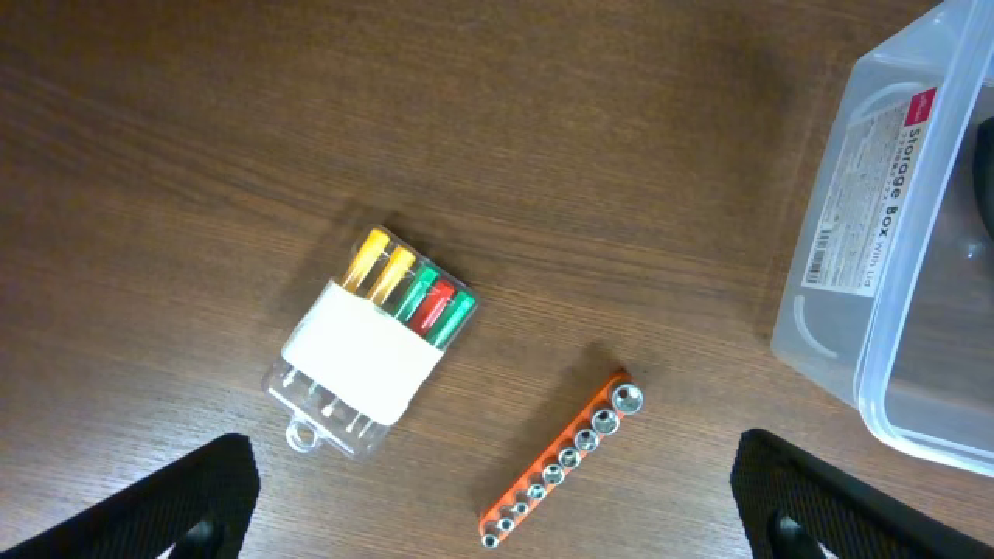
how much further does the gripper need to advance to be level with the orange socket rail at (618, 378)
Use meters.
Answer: 0.148 m
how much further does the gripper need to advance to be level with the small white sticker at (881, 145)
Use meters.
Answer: 0.135 m
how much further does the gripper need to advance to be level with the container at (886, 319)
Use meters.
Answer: 0.079 m
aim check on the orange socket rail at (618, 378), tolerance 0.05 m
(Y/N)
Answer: N
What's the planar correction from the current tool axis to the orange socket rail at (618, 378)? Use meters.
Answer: right 0.064 m and down 0.093 m
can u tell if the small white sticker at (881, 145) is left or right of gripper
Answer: right
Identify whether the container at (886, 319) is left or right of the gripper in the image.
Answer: right
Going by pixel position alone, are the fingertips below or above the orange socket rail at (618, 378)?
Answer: below
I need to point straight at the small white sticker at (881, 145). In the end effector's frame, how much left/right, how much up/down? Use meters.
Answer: right 0.155 m and up 0.033 m
